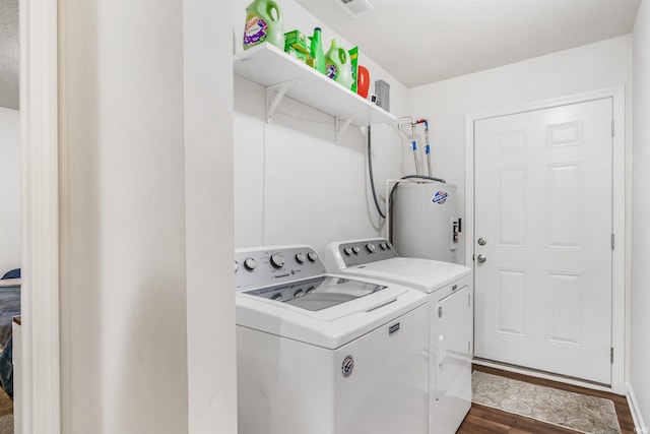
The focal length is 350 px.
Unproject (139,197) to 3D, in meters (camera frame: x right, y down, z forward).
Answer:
(-0.40, -0.04, 0.75)

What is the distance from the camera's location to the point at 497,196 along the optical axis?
2834mm

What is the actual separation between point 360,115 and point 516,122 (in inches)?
54.3

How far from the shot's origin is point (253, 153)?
5.78 feet

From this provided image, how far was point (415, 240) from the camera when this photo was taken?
263 centimetres

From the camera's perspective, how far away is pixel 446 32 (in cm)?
227

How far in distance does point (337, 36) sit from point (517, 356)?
108 inches

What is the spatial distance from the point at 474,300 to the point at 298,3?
2551mm

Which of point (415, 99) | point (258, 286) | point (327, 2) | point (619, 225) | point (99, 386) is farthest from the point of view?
point (415, 99)

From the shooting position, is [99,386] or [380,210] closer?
[99,386]

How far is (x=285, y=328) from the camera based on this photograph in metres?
1.05

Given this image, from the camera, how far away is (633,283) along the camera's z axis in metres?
2.23

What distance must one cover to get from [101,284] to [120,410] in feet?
0.96

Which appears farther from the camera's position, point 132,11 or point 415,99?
point 415,99

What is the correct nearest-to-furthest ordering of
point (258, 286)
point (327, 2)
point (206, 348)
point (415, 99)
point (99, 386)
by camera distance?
point (206, 348)
point (99, 386)
point (258, 286)
point (327, 2)
point (415, 99)

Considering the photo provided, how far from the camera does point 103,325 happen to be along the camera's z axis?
0.82 metres

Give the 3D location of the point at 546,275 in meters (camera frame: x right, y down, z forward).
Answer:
(1.68, 0.45, 2.63)

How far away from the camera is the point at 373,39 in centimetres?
236

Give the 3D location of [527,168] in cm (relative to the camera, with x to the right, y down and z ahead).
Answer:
(157, -38, 270)

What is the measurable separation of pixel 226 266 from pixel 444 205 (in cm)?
224

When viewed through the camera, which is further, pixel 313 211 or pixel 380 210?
pixel 380 210

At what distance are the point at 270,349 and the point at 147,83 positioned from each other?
2.65 ft

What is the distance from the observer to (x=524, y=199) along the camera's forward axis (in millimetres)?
2715
